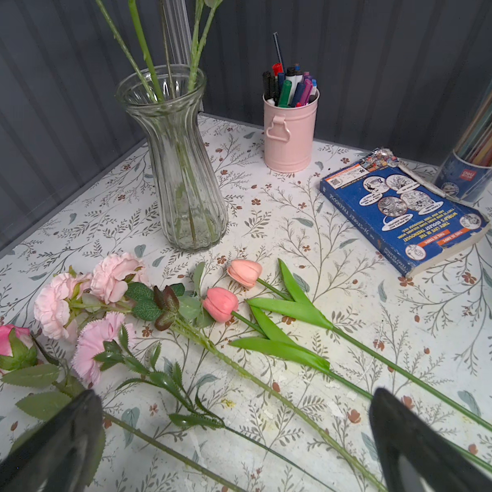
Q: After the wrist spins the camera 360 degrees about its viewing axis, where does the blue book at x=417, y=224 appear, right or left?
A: Right
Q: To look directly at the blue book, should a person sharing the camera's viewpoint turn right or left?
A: Right
